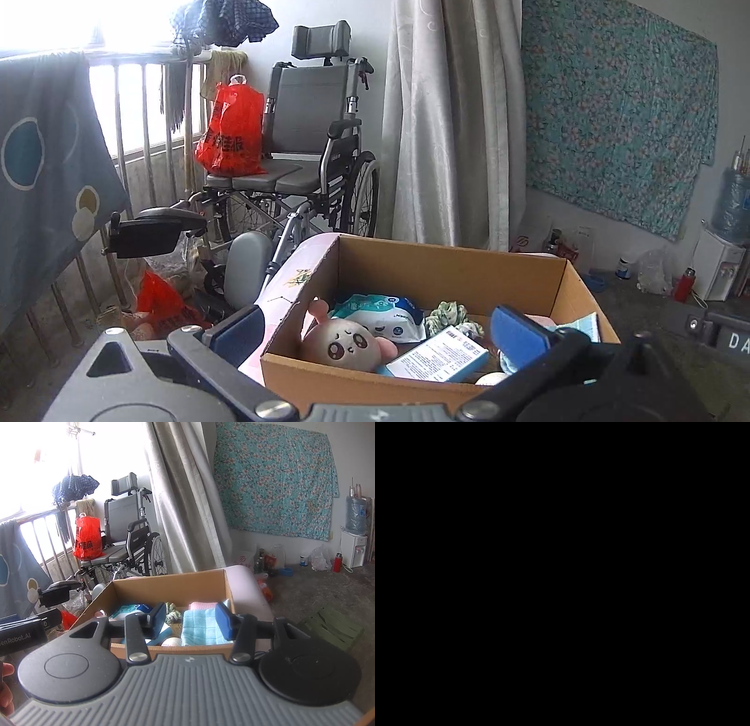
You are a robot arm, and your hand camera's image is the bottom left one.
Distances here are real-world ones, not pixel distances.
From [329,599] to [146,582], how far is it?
1.36 meters

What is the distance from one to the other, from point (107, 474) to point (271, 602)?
214.3cm

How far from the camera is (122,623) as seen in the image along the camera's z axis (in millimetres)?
92

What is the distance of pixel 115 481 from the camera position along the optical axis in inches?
62.58

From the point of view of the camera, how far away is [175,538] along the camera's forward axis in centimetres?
103.6

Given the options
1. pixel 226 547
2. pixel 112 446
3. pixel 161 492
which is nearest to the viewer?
pixel 161 492

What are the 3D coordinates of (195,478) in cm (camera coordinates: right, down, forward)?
(3.7, -49.6, 89.8)

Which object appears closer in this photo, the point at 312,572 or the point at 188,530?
the point at 188,530

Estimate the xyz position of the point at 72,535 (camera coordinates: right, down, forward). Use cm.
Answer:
(-128.3, -34.8, 161.6)

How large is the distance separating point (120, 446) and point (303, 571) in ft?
7.86

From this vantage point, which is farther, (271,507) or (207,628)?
(271,507)

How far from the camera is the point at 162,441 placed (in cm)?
82.8

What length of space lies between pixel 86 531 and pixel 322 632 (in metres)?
1.55

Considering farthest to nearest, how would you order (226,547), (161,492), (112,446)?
1. (112,446)
2. (226,547)
3. (161,492)

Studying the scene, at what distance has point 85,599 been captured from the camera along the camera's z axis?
4.697 feet

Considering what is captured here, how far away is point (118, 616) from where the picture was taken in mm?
477

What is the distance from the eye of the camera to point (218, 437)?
4.351 ft

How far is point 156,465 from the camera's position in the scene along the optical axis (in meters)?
0.88

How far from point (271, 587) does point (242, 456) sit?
1.25 metres

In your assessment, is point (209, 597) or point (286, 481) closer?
point (209, 597)

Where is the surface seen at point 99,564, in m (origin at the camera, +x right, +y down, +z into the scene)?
(-0.669, -0.023, 1.192)

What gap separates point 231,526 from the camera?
1.61m

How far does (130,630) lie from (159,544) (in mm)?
1476
